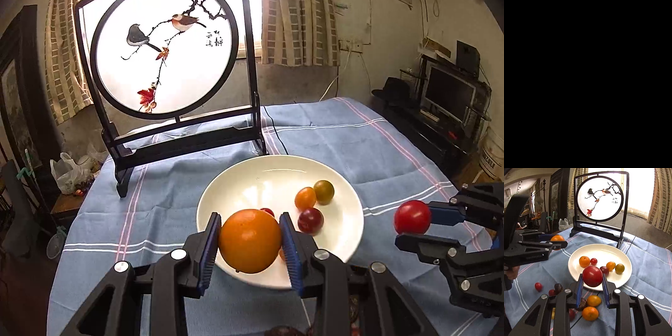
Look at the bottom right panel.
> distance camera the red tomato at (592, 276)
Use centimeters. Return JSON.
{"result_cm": 10.3}
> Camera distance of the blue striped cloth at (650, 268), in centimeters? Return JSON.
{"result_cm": 29.4}
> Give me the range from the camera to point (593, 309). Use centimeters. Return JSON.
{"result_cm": 16.7}
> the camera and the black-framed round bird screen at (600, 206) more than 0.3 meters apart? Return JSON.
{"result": true}
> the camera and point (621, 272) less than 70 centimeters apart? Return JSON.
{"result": true}
